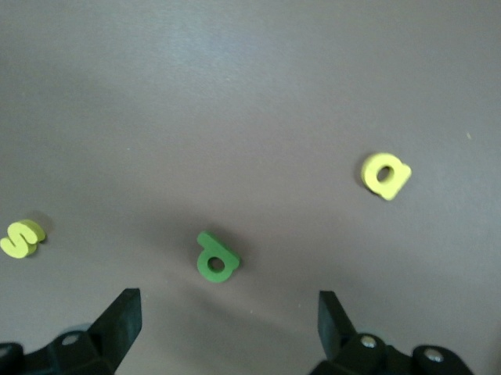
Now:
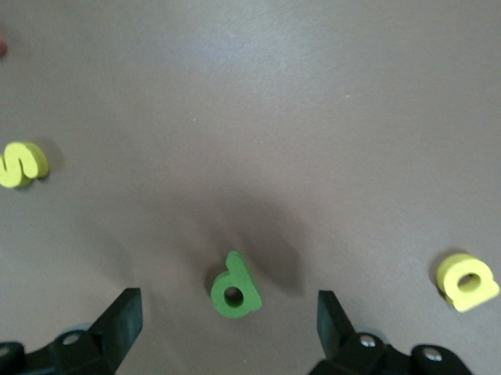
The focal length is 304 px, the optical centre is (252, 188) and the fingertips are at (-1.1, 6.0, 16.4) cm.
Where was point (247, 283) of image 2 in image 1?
[221, 250]
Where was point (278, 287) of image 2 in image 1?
[250, 244]
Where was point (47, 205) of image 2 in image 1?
[56, 259]
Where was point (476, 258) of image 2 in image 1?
[383, 153]
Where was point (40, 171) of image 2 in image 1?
[39, 236]
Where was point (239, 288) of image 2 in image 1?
[217, 257]
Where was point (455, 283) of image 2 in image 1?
[376, 179]
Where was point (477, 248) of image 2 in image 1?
[382, 145]
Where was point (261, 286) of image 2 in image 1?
[236, 248]
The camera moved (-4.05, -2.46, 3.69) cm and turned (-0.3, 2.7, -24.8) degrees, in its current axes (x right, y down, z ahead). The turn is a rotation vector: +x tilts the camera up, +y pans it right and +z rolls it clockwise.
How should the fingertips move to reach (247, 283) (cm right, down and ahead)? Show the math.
In image 1: (221, 250)
Lens distortion: small
Corrected for the turn = (221, 250) rotated by (0.3, -2.7, 24.8) degrees = (184, 227)
Disparity in x = 184 − 247 = -63 px
Pixels from centre = 184 − 252 = -68 px
Depth = (focal length × move right − pixels from centre × move ahead) ÷ disparity = (304 × (-4.05) − (-68) × 3.69) ÷ (-63) = (-1231.2 − (-250.92)) ÷ (-63) = -980.28 ÷ (-63) = 15.6 cm
Right of the camera = (x − centre x) × depth ÷ focal length = (247 − 252) × 15.6 ÷ 304 = -0.3 cm
Down from the camera = (y − centre y) × depth ÷ focal length = (283 − 188) × 15.6 ÷ 304 = 4.9 cm
From the fingertips = (right, down, depth) − fingertips = (-0.3, 4.9, 15.6) − (-1.1, 6.0, 16.4) = (0.8, -1.1, -0.8) cm
Is that point where the fingertips would close? maybe
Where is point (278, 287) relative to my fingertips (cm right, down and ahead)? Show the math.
In image 1: (250, 244)
Lens distortion: small
Corrected for the turn = (250, 244) rotated by (0.3, -2.7, 24.8) degrees = (213, 234)
Disparity in x = 213 − 278 = -65 px
Pixels from centre = 213 − 252 = -39 px
Depth = (focal length × move right − pixels from centre × move ahead) ÷ disparity = (304 × (-4.05) − (-39) × 3.69) ÷ (-65) = (-1231.2 − (-143.91)) ÷ (-65) = -1087.29 ÷ (-65) = 16.7 cm
Right of the camera = (x − centre x) × depth ÷ focal length = (278 − 252) × 16.7 ÷ 304 = 1.4 cm
Down from the camera = (y − centre y) × depth ÷ focal length = (287 − 188) × 16.7 ÷ 304 = 5.4 cm
From the fingertips = (right, down, depth) − fingertips = (1.4, 5.4, 16.7) − (-1.1, 6.0, 16.4) = (2.5, -0.6, 0.3) cm
Is that point where the fingertips would close? maybe
